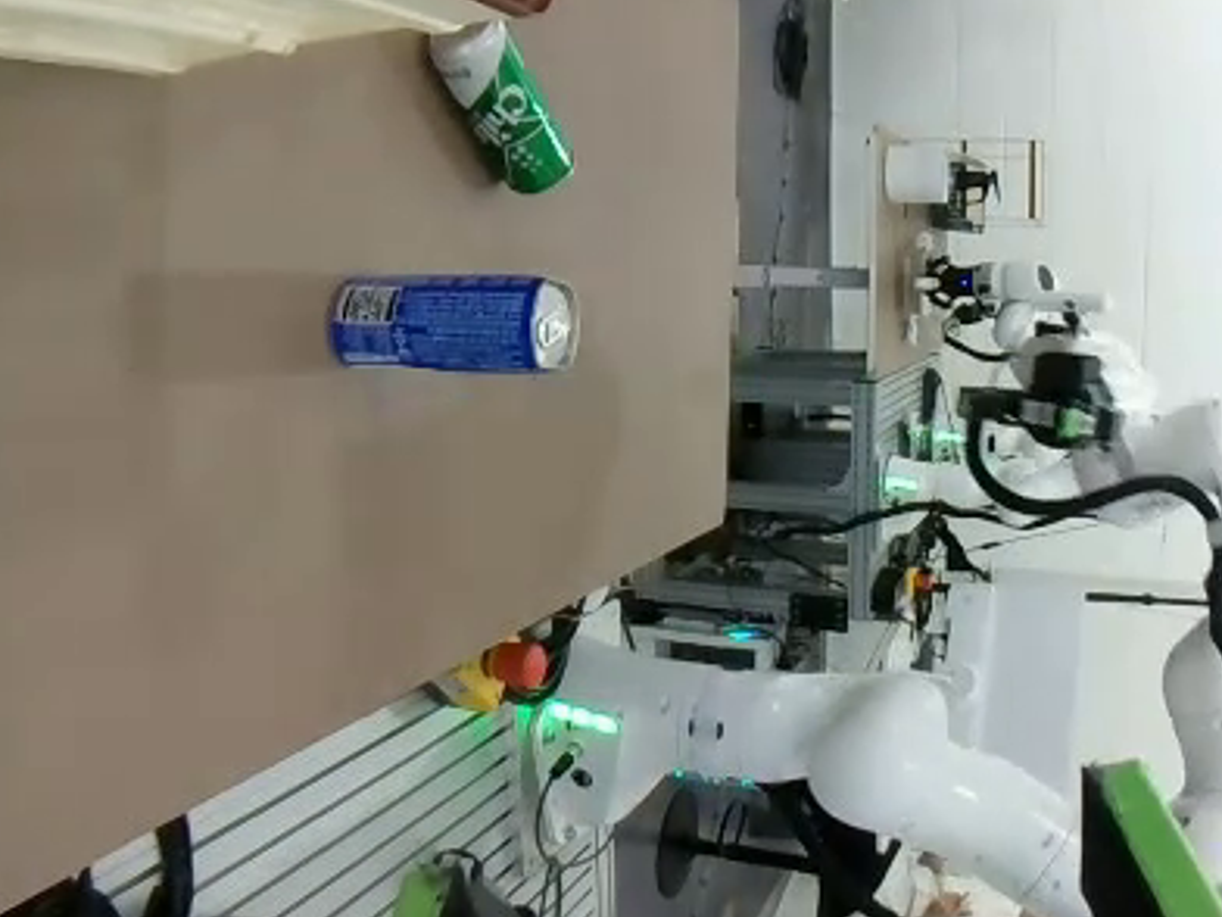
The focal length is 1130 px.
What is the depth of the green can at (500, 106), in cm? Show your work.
True size ≈ 5.2 cm
Edges: (467, 124), (539, 87)
Apparent size = √((539 - 467)² + (124 - 87)²) = 81 px
Distance from the camera = focal length · true size / apparent size = 1130 · 5.2 / 81 = 72.5 cm
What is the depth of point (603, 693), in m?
1.096
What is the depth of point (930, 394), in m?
3.218
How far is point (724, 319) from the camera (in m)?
1.189
